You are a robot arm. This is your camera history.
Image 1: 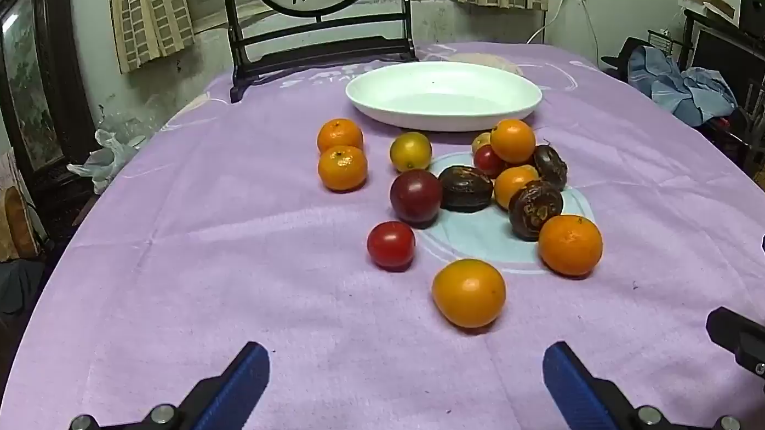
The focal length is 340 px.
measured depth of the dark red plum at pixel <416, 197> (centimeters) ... 23.1
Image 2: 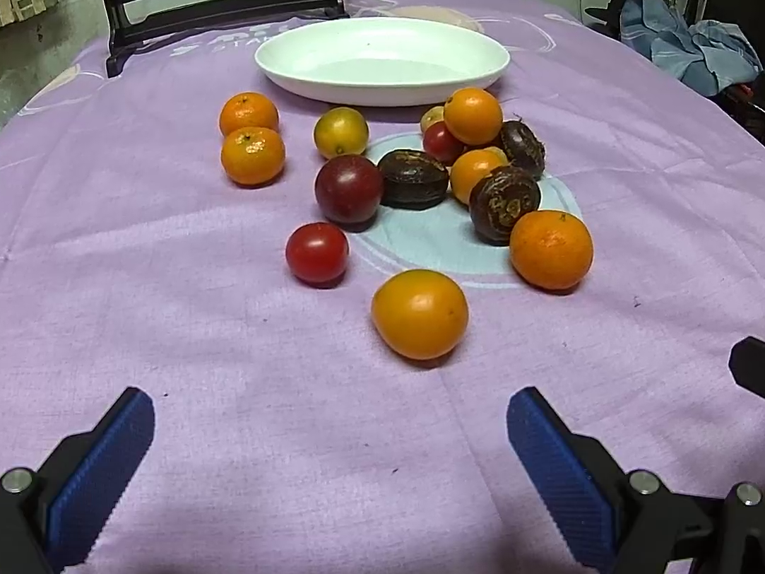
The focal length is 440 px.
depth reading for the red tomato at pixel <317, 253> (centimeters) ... 20.4
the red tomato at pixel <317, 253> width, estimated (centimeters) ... 3.1
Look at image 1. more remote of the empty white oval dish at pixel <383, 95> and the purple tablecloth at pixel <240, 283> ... empty white oval dish
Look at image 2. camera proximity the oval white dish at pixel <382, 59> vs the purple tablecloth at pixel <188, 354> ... purple tablecloth
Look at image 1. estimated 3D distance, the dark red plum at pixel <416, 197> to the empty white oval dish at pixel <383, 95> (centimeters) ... 28.4
